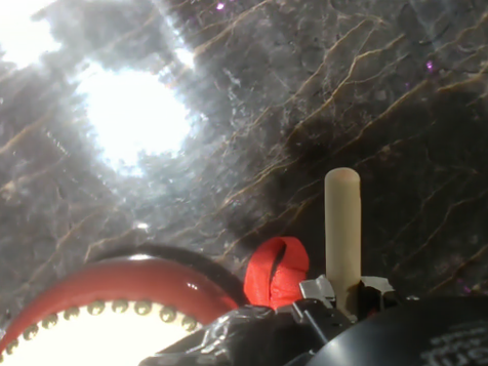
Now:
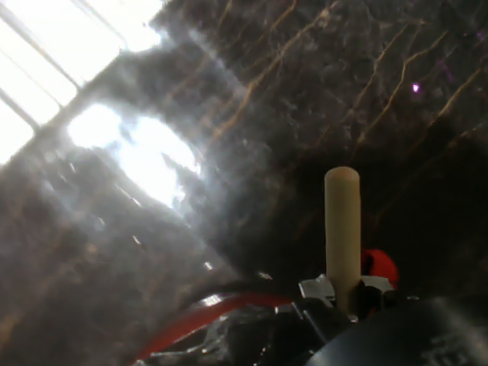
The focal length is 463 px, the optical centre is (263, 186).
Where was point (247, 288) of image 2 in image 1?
[160, 251]
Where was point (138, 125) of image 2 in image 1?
[75, 70]
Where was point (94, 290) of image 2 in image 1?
[6, 226]
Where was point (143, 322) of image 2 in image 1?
[50, 266]
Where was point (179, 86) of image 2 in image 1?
[123, 37]
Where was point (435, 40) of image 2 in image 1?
[390, 42]
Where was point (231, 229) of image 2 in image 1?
[153, 191]
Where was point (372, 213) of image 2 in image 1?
[296, 201]
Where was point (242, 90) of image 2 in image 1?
[187, 54]
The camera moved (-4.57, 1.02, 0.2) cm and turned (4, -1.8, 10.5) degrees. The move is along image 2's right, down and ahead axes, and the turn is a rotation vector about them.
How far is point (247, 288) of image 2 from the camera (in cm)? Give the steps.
Match in image 1: (160, 251)
Lens distortion: small
With the camera's turn undone = (160, 251) rotated by (-4, 1.8, -10.5) degrees = (190, 300)
Shift in x = 190 - 247 = -57 px
Pixels from centre = 190 - 263 = -73 px
Depth = (focal length · move right - pixels from centre · move ahead) / shift = (463 · (-4.57) - (-73) · 0.2) / (-57) = (-2115.91 - (-14.6)) / (-57) = -2101.31 / (-57) = 36.9 cm
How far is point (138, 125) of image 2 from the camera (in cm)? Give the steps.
Match in image 1: (75, 70)
Lens distortion: small
With the camera's turn undone = (75, 70) rotated by (-4, 1.8, -10.5) degrees = (79, 139)
Shift in x = 79 - 138 = -59 px
Pixels from centre = 79 - 263 = -184 px
Depth = (focal length · move right - pixels from centre · move ahead) / shift = (463 · (-4.57) - (-184) · 0.2) / (-59) = (-2115.91 - (-36.8)) / (-59) = -2079.11 / (-59) = 35.2 cm
